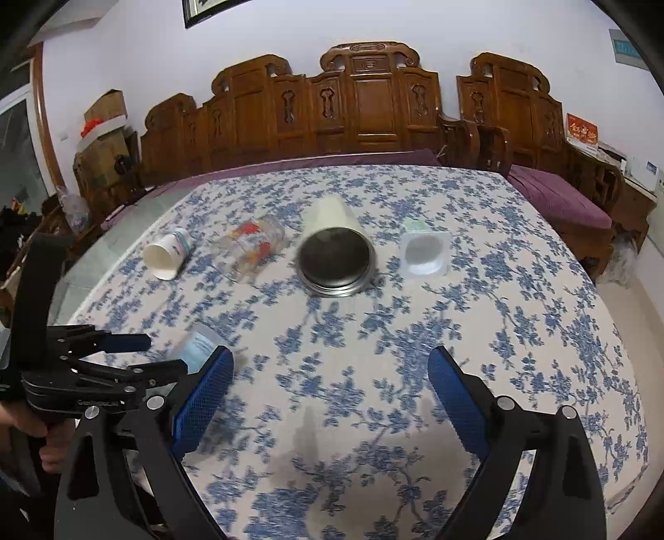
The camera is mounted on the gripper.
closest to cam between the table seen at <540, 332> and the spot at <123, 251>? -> The table seen at <540, 332>
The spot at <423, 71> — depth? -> Approximately 921 mm
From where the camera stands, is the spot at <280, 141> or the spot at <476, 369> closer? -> The spot at <476, 369>
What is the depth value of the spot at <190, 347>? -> Approximately 201 mm
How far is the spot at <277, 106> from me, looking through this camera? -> Approximately 1176 mm
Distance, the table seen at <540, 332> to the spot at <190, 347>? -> Approximately 370 mm
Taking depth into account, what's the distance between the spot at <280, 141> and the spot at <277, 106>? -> Approximately 214 mm
